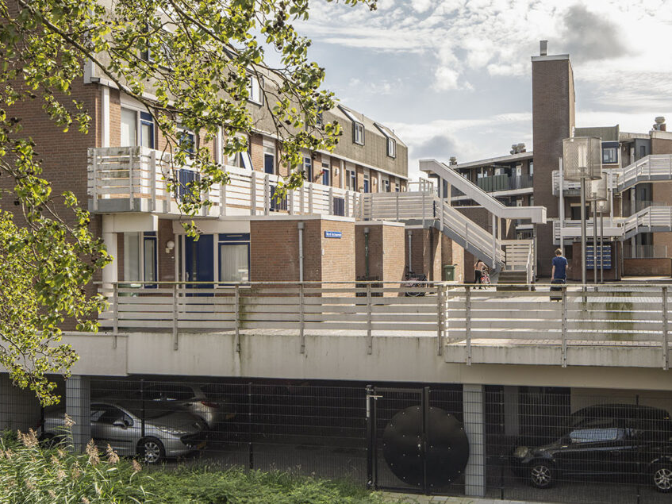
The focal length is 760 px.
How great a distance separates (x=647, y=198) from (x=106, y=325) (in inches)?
1678

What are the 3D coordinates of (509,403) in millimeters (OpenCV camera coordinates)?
(2858, 2498, 12351)

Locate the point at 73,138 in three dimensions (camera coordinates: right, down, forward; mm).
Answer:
(-5599, -2444, 17250)

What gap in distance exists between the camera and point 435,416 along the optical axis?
12401mm

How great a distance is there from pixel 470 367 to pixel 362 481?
261cm

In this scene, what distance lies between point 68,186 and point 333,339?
7.70 m

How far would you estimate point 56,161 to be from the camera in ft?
57.3

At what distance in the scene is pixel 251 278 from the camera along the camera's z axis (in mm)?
19155

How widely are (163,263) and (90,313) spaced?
4.22m

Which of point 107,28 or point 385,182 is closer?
point 107,28

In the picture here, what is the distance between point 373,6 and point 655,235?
46460 mm

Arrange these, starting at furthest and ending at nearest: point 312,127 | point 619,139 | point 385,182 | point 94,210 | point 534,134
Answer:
1. point 619,139
2. point 534,134
3. point 385,182
4. point 94,210
5. point 312,127

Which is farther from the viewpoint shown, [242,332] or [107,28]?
[242,332]

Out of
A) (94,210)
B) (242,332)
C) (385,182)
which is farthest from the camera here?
(385,182)

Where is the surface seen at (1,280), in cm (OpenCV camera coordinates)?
(-411, 35, 1006)

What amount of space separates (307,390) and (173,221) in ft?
21.1

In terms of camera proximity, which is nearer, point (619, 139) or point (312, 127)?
point (312, 127)

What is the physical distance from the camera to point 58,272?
5569mm

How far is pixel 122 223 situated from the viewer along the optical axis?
55.7 feet

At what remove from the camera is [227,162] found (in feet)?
72.1

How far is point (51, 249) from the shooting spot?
556 centimetres

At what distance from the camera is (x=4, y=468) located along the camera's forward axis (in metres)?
11.2

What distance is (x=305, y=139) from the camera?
675cm
